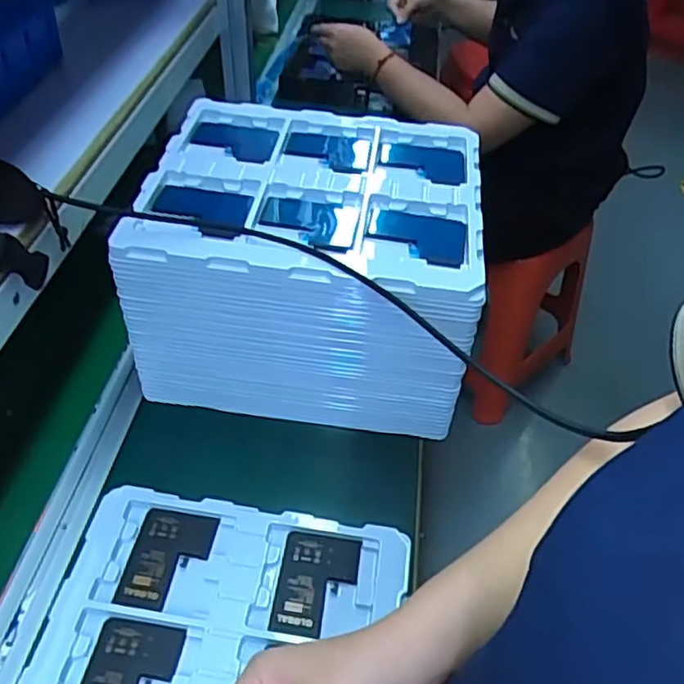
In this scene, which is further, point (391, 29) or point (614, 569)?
point (391, 29)

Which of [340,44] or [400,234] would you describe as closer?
[400,234]

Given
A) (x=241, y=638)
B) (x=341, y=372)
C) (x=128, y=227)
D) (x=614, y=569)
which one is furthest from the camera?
(x=341, y=372)

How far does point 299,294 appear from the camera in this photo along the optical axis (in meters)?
0.560

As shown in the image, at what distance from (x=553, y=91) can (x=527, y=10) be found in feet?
0.429

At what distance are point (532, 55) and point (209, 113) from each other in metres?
0.577

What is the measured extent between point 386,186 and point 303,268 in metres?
0.163

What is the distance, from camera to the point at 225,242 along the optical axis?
568 mm

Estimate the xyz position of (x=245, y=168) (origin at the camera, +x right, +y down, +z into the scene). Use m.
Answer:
(-0.097, -0.174, 0.656)

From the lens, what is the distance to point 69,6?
945 mm

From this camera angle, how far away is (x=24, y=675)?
48.6 cm

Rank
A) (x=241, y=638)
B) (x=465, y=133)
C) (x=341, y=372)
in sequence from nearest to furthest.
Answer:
(x=241, y=638)
(x=341, y=372)
(x=465, y=133)

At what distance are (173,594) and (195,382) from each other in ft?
0.670

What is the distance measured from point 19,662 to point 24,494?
0.650ft

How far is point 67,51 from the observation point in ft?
3.238

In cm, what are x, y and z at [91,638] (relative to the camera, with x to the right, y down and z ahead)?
(-19.7, 23.3, 51.4)

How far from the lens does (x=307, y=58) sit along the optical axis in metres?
1.225

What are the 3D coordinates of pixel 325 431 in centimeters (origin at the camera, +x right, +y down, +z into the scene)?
(-1.7, 9.3, 67.9)

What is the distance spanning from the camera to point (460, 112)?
3.595ft

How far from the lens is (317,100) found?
1.231m

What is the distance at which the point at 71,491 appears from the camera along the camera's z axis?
24.22 inches

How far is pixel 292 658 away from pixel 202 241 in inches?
13.92

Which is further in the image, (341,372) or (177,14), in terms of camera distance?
(177,14)
